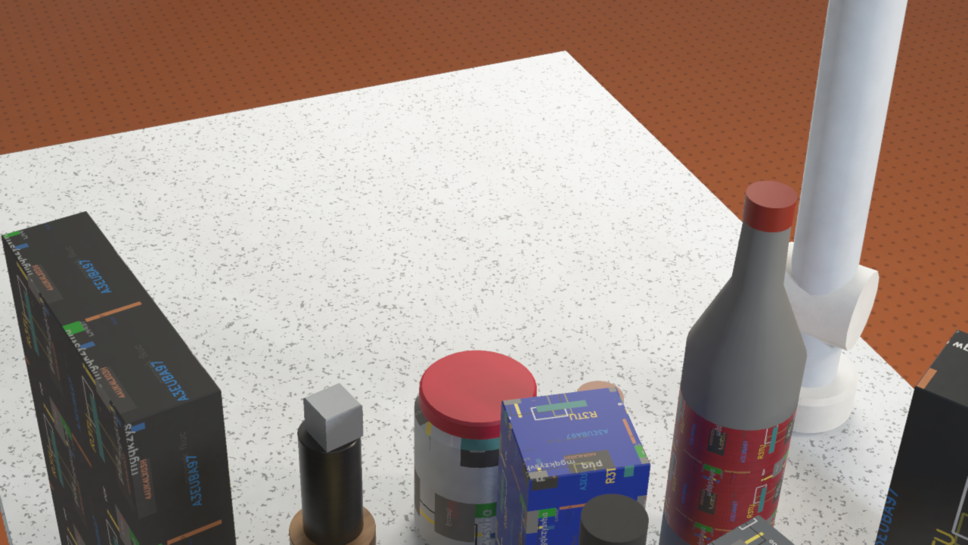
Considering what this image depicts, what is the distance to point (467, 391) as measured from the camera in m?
0.99

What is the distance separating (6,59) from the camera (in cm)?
339.4

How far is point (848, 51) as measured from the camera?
96.8 cm

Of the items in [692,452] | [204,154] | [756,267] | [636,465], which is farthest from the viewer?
[204,154]

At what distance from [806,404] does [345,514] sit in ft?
1.27

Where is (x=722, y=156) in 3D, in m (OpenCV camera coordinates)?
(0.502, -0.244, 3.132)

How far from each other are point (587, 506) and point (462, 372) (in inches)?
14.04

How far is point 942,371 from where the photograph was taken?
35.49 inches

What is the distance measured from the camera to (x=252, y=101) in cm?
326.6

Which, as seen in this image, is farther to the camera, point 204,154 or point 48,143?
point 48,143

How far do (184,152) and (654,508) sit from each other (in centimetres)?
64.2

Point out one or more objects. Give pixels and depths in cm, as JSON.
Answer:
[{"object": "bottle", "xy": [738, 386], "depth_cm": 91.4}, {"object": "jar", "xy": [462, 443], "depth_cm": 97.9}]

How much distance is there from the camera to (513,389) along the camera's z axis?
1.00 metres

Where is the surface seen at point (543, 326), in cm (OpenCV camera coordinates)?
(5.0, 4.6, 126.4)

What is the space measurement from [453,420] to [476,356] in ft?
0.22

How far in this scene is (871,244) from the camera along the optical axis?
9.441ft

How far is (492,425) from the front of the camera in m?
0.97

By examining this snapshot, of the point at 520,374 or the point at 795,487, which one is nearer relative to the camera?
the point at 520,374
